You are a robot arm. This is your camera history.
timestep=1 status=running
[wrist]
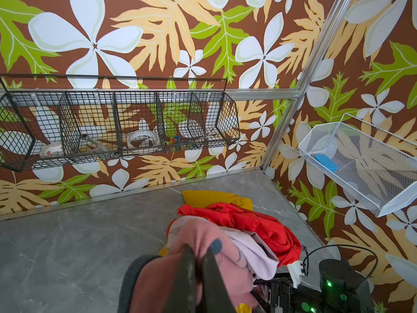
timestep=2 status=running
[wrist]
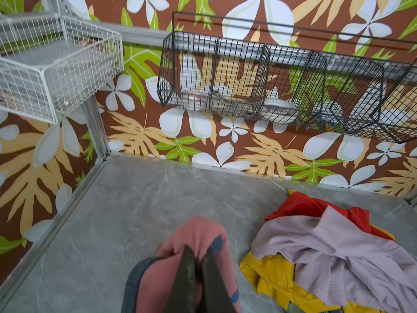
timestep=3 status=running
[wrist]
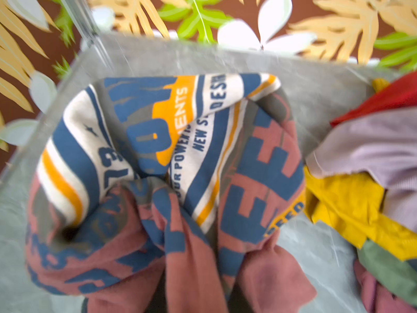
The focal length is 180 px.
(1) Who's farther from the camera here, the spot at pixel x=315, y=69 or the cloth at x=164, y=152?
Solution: The spot at pixel x=315, y=69
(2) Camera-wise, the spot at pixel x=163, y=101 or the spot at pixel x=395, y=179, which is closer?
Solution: The spot at pixel x=163, y=101
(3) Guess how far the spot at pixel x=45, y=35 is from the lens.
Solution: 37.0 cm
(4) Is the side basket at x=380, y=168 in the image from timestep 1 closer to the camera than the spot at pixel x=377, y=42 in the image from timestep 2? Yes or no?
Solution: No
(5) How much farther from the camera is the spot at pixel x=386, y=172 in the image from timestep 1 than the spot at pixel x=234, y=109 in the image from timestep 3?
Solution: 45.9 cm
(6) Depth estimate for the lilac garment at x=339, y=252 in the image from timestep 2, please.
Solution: 34.3 cm
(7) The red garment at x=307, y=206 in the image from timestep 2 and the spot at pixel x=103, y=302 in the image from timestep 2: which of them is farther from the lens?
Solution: The red garment at x=307, y=206 in the image from timestep 2
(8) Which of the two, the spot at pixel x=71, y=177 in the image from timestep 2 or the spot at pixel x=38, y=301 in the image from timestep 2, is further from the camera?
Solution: The spot at pixel x=71, y=177 in the image from timestep 2
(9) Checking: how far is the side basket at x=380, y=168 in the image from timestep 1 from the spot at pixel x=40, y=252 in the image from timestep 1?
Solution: 104.0 cm
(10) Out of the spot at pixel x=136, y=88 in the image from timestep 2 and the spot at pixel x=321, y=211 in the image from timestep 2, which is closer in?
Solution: The spot at pixel x=321, y=211 in the image from timestep 2
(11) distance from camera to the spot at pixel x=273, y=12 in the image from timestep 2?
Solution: 40.3 cm
